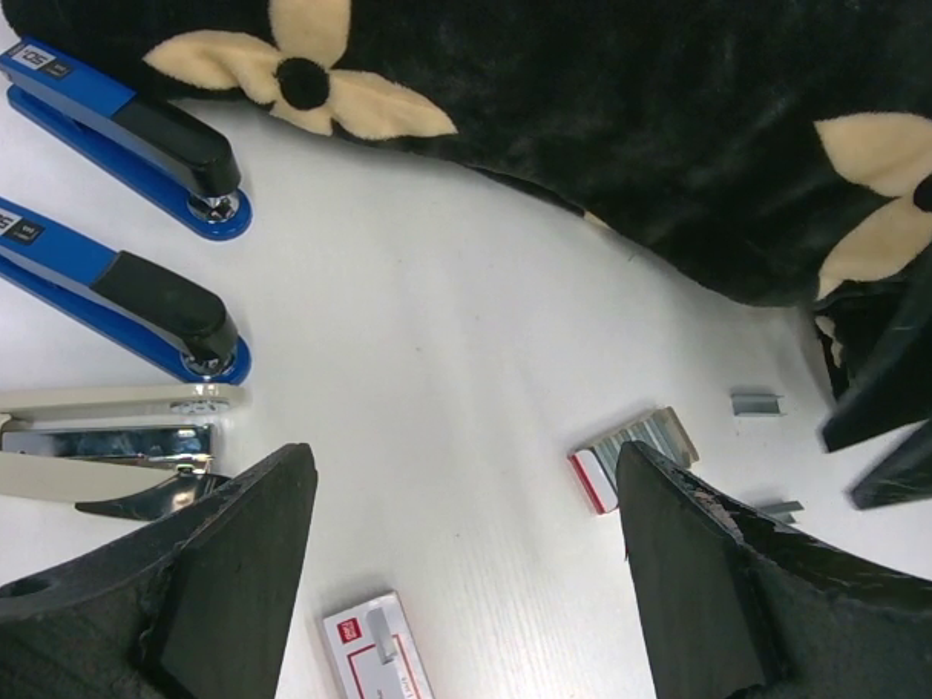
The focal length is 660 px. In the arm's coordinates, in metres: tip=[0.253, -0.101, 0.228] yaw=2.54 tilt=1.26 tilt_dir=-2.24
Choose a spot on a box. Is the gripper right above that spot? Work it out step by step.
Box: pixel (370, 639)
Spot straight below the gripper: (374, 554)
Offset right in the image ≈ -0.001 m
Offset up in the image ≈ -0.042 m
Image right, in the arm's axes = (cos(yaw), sin(yaw)) = (cos(2.54), sin(2.54)) = (-0.824, 0.566)
Image up, in the arm's axes = (-sin(yaw), cos(yaw)) = (-0.566, -0.824)
Move = offset right * image right + offset up * image up = -0.001 * (-0.824, 0.566) + (-0.042) * (-0.566, -0.824) = (0.025, 0.034) m
New position = tip + move = (0.253, -0.101) + (0.025, 0.034) = (0.278, -0.067) m
Distance to move = sqrt(0.025^2 + 0.034^2) = 0.042 m
Lined up (within 0.02 m)? 0.042 >= 0.02, so no
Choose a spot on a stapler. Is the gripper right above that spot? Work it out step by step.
Stapler: pixel (158, 149)
Spot straight below the gripper: (374, 554)
Offset right in the image ≈ -0.126 m
Offset up in the image ≈ 0.192 m
Image right, in the arm's axes = (cos(yaw), sin(yaw)) = (cos(2.54), sin(2.54)) = (-0.824, 0.566)
Image up, in the arm's axes = (-sin(yaw), cos(yaw)) = (-0.566, -0.824)
Move = offset right * image right + offset up * image up = -0.126 * (-0.824, 0.566) + 0.192 * (-0.566, -0.824) = (-0.005, -0.230) m
New position = tip + move = (0.253, -0.101) + (-0.005, -0.230) = (0.248, -0.331) m
Distance to move = sqrt((-0.005)^2 + (-0.230)^2) = 0.230 m
Lined up (within 0.02 m)? 0.230 >= 0.02, so no
